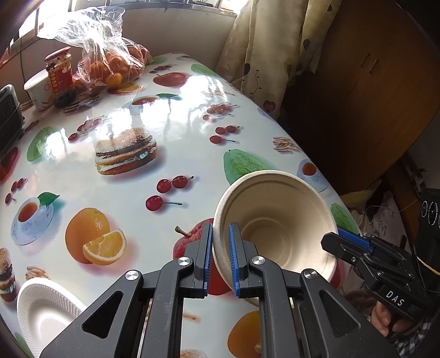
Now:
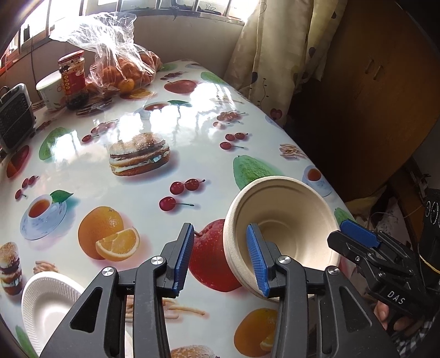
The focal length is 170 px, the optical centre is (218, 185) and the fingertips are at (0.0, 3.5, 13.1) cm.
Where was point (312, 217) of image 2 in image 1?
[307, 214]
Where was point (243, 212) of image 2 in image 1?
[232, 210]
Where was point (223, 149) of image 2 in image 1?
[213, 143]
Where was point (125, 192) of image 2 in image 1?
[112, 192]
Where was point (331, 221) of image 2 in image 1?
[327, 219]
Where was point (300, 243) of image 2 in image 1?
[294, 243]
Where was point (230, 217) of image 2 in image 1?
[217, 216]
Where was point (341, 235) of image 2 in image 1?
[336, 237]
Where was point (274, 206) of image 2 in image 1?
[266, 203]
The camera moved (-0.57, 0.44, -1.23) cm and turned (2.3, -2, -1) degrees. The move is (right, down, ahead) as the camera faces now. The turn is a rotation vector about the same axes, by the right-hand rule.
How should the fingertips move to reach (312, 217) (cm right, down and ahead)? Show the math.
Match in image 1: (307, 214)
Lens distortion: too large to triangulate
Depth by eye ≈ 17.7 cm
Right of the camera ≈ 11.2 cm
Down from the camera ≈ 3.9 cm
From the fingertips = (right, down, depth) − fingertips = (11.2, 3.9, 17.7) − (0.0, 3.5, 13.1) = (11.2, 0.4, 4.6) cm
Is that point where the fingertips would close? no
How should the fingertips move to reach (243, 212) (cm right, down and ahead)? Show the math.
Match in image 1: (232, 210)
Lens distortion: small
Corrected for the turn = (232, 210) rotated by (-2.3, 2, 1) degrees = (238, 217)
Disparity in x = 238 − 243 = -5 px, too small to triangulate
Depth by eye ≈ 16.7 cm
Right of the camera = (x − centre x) × depth / focal length = (243 − 218) × 16.7 / 170 = 2.5 cm
Down from the camera = (y − centre y) × depth / focal length = (212 − 185) × 16.7 / 170 = 2.7 cm
From the fingertips = (right, down, depth) − fingertips = (2.5, 2.7, 16.7) − (0.0, 3.5, 13.1) = (2.5, -0.8, 3.6) cm
Is that point where the fingertips would close? no
